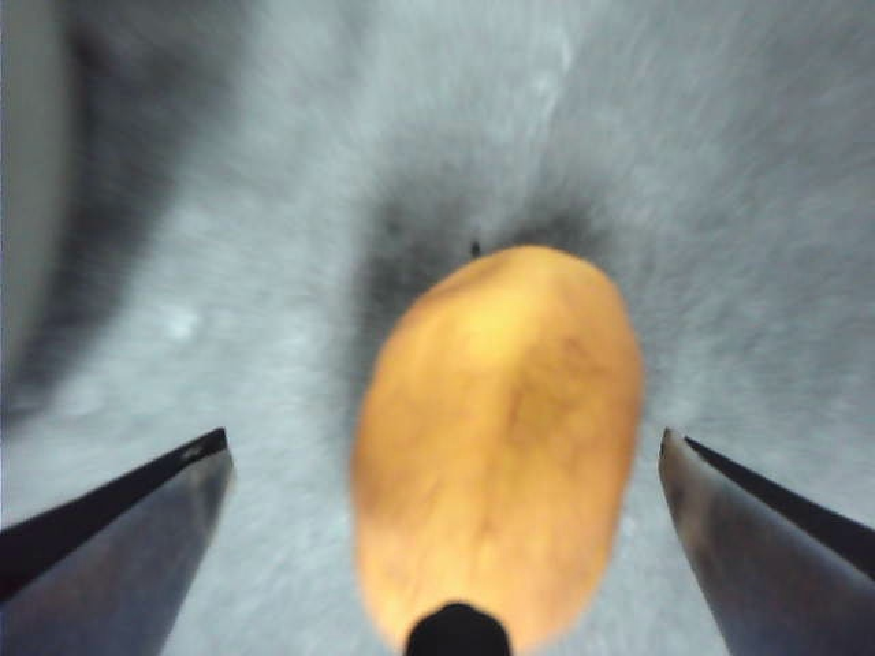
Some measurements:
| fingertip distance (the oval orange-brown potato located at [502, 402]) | 0.030 metres. |
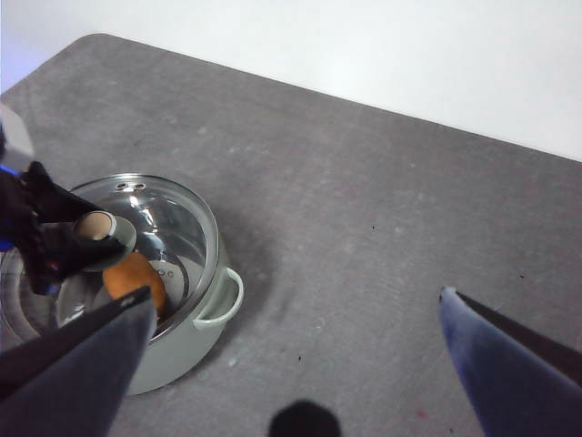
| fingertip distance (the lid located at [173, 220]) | 0.436 metres. |
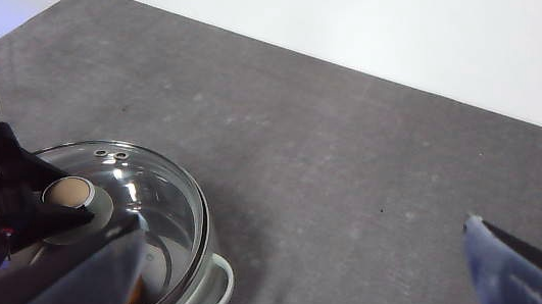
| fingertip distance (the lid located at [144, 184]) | 0.448 metres. |
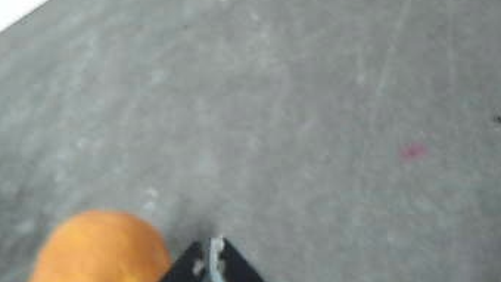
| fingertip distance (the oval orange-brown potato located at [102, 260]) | 0.156 metres. |
